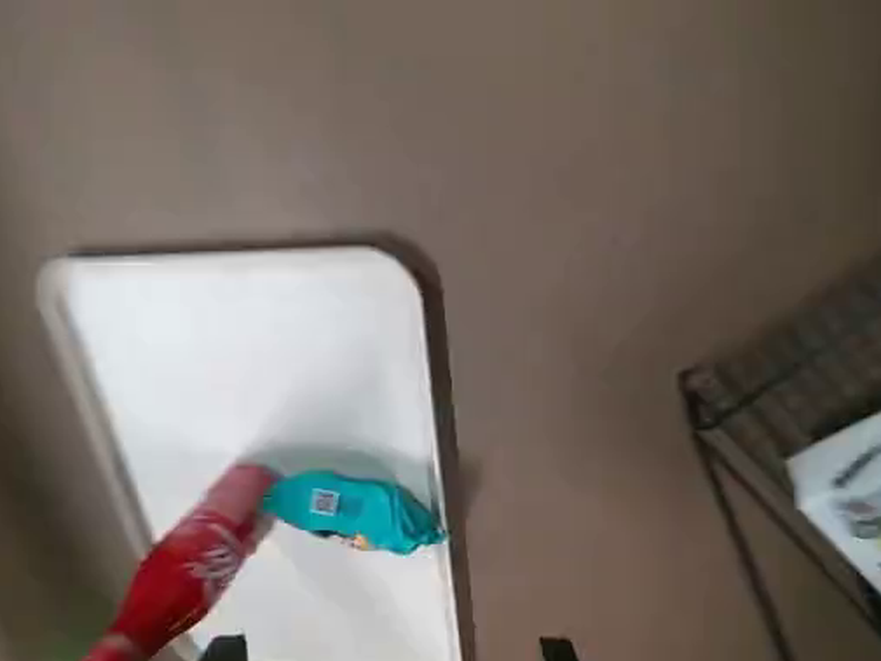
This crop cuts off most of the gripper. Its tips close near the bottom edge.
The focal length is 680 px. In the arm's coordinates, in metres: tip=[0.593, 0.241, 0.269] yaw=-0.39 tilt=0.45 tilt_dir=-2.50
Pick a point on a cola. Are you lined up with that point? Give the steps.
Cola: pixel (173, 590)
Spot straight below the gripper: (532, 298)
Offset right in the picture ≈ -0.183 m
Offset up in the picture ≈ -0.148 m
Picture right, in the arm's axes = (cos(yaw), sin(yaw)) = (cos(-0.39), sin(-0.39)) = (0.925, -0.380)
Picture up, in the arm's axes = (-sin(yaw), cos(yaw)) = (0.380, 0.925)
Move = offset right × picture right + offset up × picture up = -0.183 × (0.925, -0.380) + (-0.148) × (0.380, 0.925) = (-0.226, -0.067) m
New position = tip + move = (0.593, 0.241) + (-0.226, -0.067) = (0.367, 0.174) m
Distance to move = √((-0.226)² + (-0.067)²) = 0.236 m
Lined up (within 0.02 m)? 0.236 ≥ 0.02, so no
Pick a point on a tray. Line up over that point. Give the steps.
Tray: pixel (246, 349)
Spot straight below the gripper: (532, 298)
Offset right in the picture ≈ -0.186 m
Offset up in the picture ≈ -0.049 m
Picture right, in the arm's axes = (cos(yaw), sin(yaw)) = (cos(-0.39), sin(-0.39)) = (0.925, -0.380)
Picture up, in the arm's axes = (-sin(yaw), cos(yaw)) = (0.380, 0.925)
Move = offset right × picture right + offset up × picture up = -0.186 × (0.925, -0.380) + (-0.049) × (0.380, 0.925) = (-0.191, 0.025) m
New position = tip + move = (0.593, 0.241) + (-0.191, 0.025) = (0.402, 0.266) m
Distance to move = √((-0.191)² + 0.025²) = 0.193 m
Lined up to begin with (within 0.02 m)? 0.193 ≥ 0.02, so no
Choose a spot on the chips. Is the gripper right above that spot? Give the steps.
Chips: pixel (355, 510)
Spot straight below the gripper: (532, 298)
Offset right in the picture ≈ -0.106 m
Offset up in the picture ≈ -0.144 m
Picture right, in the arm's axes = (cos(yaw), sin(yaw)) = (cos(-0.39), sin(-0.39)) = (0.925, -0.380)
Picture up, in the arm's axes = (-sin(yaw), cos(yaw)) = (0.380, 0.925)
Move = offset right × picture right + offset up × picture up = -0.106 × (0.925, -0.380) + (-0.144) × (0.380, 0.925) = (-0.153, -0.093) m
New position = tip + move = (0.593, 0.241) + (-0.153, -0.093) = (0.440, 0.148) m
Distance to move = √((-0.153)² + (-0.093)²) = 0.179 m
Lined up (within 0.02 m)? 0.179 ≥ 0.02, so no
